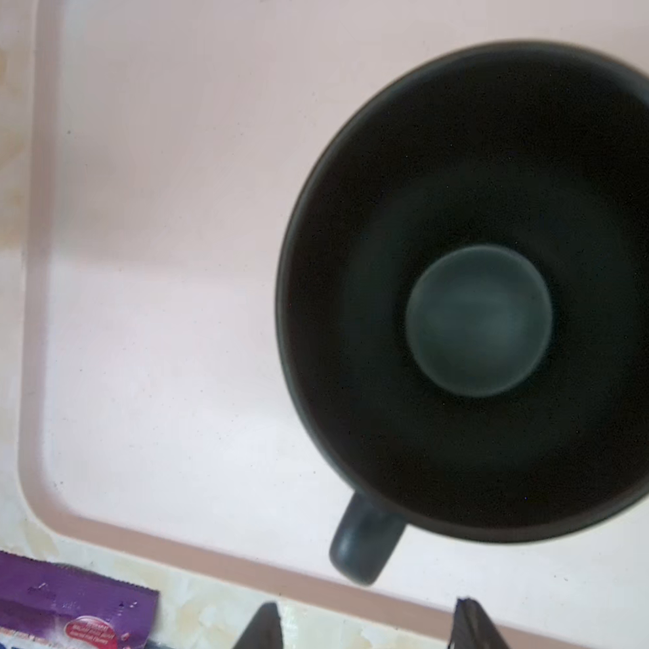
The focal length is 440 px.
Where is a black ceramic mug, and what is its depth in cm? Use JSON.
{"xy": [515, 270], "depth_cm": 16.5}
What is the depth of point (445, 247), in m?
0.16
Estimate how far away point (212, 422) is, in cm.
21.5
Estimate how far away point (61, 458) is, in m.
0.24
